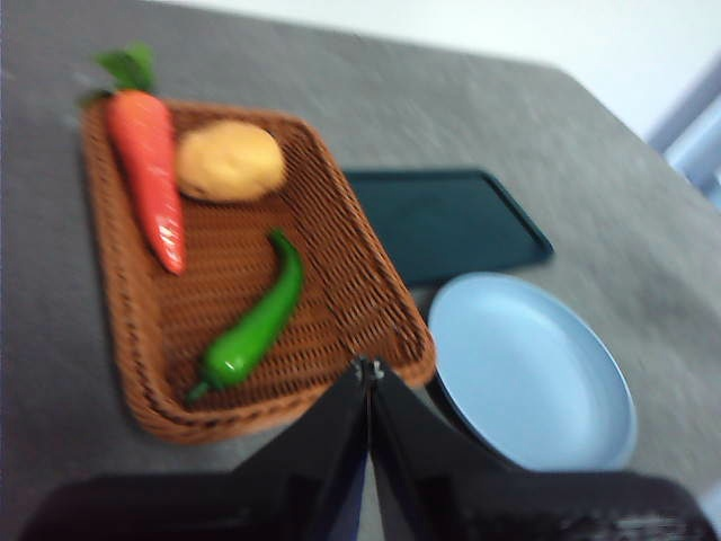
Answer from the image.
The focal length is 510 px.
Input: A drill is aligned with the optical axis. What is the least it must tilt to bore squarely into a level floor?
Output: ~47 deg.
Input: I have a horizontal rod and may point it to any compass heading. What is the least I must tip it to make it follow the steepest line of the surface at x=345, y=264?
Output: ~64 deg.
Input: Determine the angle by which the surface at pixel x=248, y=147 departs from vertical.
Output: ~69 deg.
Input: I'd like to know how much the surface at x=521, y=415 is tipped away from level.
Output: ~0 deg.
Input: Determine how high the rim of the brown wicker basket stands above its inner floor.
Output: ~5.5cm.
